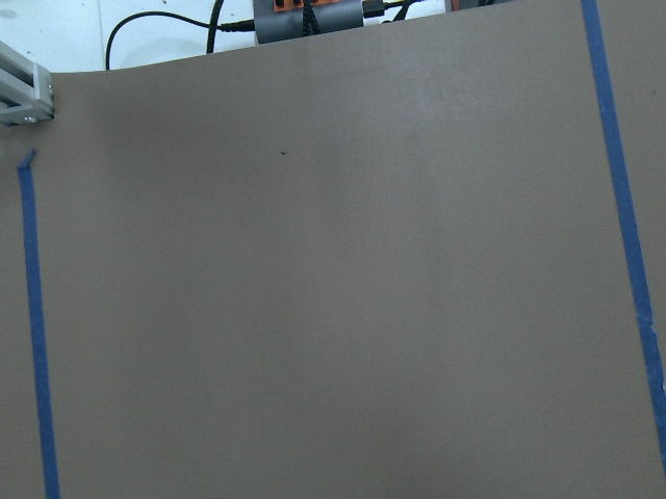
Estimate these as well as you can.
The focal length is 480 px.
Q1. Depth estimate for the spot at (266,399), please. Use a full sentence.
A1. The spot at (266,399) has a depth from the camera of 0.316 m.

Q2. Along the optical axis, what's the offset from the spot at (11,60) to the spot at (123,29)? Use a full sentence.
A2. Taking the spot at (11,60) as the reference, the spot at (123,29) is farther away by 0.114 m.

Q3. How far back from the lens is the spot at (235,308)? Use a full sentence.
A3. Measured from the camera, the spot at (235,308) is 0.322 m away.

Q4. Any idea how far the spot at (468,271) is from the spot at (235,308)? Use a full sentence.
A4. The spot at (468,271) and the spot at (235,308) are 0.156 m apart.

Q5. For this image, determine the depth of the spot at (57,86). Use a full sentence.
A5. Looking through the camera, the spot at (57,86) is about 0.344 m away.

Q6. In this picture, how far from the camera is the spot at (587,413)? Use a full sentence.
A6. The spot at (587,413) lies at roughly 0.299 m from the camera.

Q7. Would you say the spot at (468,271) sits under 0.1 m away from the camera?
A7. No.

